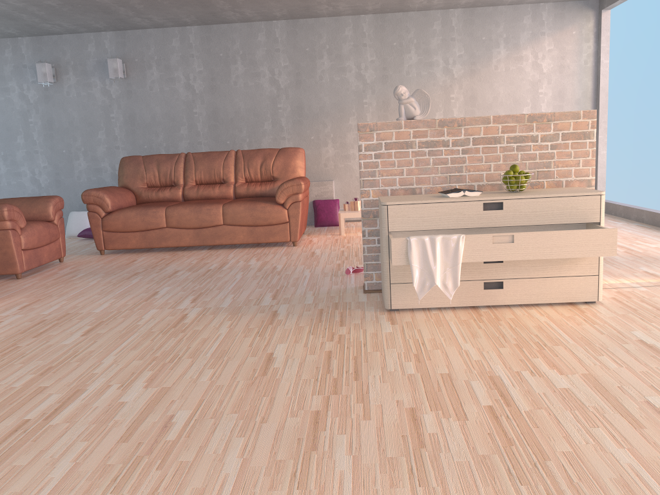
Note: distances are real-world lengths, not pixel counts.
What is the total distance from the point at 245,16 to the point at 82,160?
2741 mm

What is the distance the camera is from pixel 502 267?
309cm

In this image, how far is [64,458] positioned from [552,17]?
22.6ft

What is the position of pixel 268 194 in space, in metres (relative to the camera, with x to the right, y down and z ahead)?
(-0.65, -0.56, 6.05)

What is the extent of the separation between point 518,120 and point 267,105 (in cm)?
421

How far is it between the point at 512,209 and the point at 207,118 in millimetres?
4950

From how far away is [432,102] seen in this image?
6.93 metres

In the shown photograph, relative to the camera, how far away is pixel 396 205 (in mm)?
3066

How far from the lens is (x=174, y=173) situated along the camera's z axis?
618 centimetres

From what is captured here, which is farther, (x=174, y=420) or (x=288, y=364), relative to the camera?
(x=288, y=364)

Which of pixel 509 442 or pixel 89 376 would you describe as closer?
pixel 509 442

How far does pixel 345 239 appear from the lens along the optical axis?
583cm

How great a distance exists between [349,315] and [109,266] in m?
2.78

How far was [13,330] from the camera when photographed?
3.20 m

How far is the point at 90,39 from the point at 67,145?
133cm

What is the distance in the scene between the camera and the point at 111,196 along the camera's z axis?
5.64 m

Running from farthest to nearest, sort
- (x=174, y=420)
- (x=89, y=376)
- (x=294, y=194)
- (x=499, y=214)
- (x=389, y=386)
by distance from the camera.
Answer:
(x=294, y=194), (x=499, y=214), (x=89, y=376), (x=389, y=386), (x=174, y=420)

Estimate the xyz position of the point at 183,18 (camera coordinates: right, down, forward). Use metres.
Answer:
(-1.67, -2.61, 6.50)

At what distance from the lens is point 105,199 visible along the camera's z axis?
5.53 m

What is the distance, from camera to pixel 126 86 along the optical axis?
7.06 metres

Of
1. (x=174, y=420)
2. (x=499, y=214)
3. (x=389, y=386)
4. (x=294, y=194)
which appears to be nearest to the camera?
(x=174, y=420)

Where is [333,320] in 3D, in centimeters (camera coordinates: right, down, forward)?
(2, 39, 307)

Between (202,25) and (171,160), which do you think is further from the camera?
(202,25)
